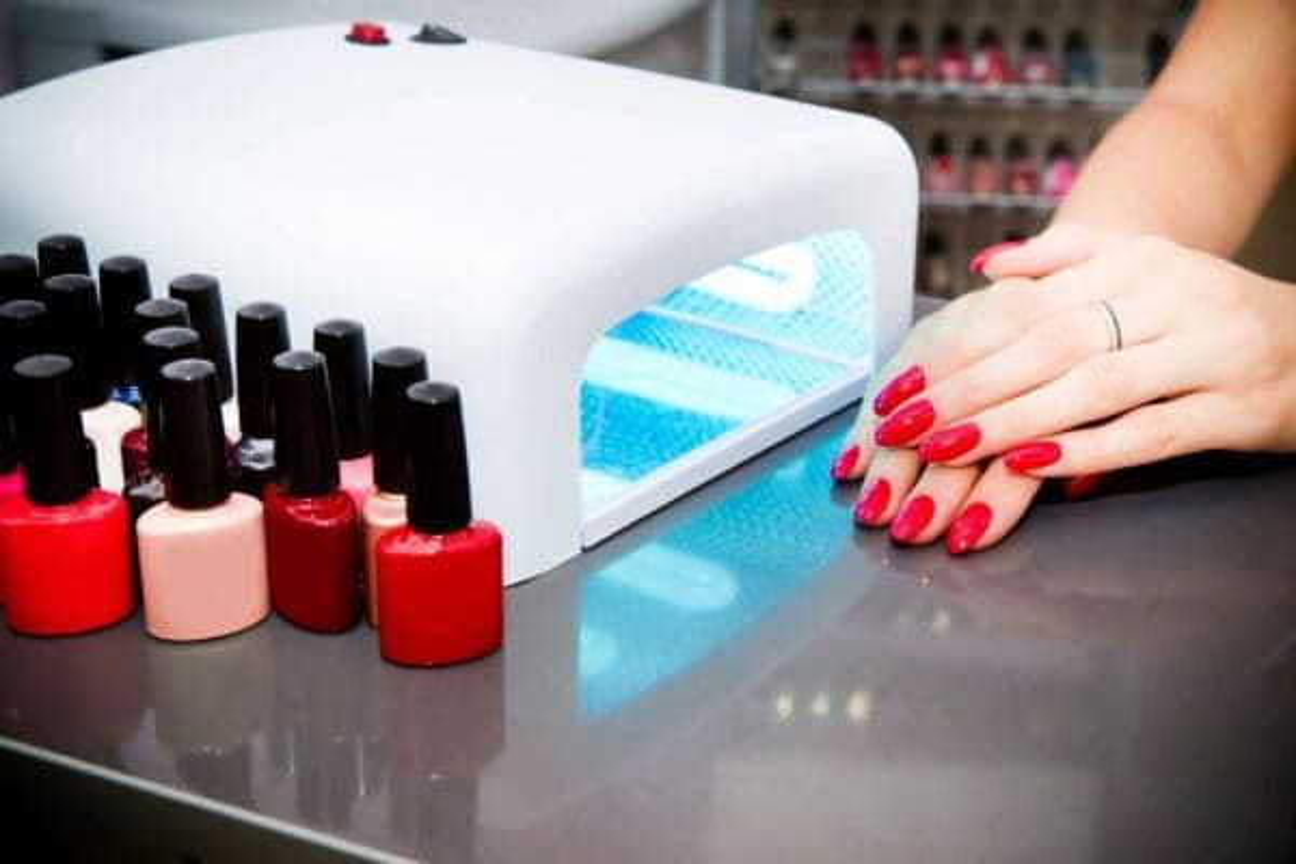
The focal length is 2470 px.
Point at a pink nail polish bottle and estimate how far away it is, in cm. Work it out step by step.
Position in the image: (199, 523)
Edges: (189, 361), (208, 638)
Size in pixels = sqrt((208 - 189)^2 + (638 - 361)^2) = 278 px
True size ≈ 7.0 cm
Distance = focal length * true size / size in pixels = 2470 * 7.0 / 278 = 62.2 cm
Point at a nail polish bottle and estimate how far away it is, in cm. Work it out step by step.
Position in the image: (439, 549)
Edges: (437, 385), (441, 664)
Size in pixels = sqrt((441 - 437)^2 + (664 - 385)^2) = 279 px
True size ≈ 7.0 cm
Distance = focal length * true size / size in pixels = 2470 * 7.0 / 279 = 62.0 cm
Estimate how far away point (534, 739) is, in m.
0.60
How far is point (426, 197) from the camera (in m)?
0.68
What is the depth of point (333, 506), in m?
0.63
